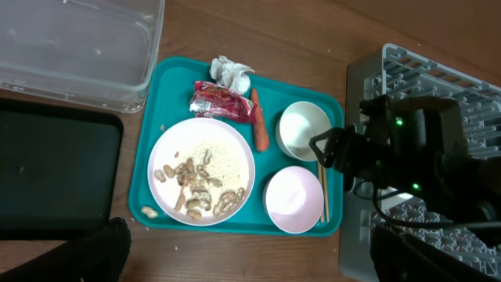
the black tray at pixel <59, 141> left-right offset from the fingertips	12 inches left
the teal tray at pixel <180, 70> left-right relation to gripper	left
the white plate at pixel <180, 138> lateral displacement from the fingertips	5 inches left
the teal tray at pixel <180, 70> observed depth	19 inches
the white plate at pixel <180, 138> depth from viewpoint	18 inches
remaining stroke from fingertips to the black tray at pixel <59, 141>	11 inches
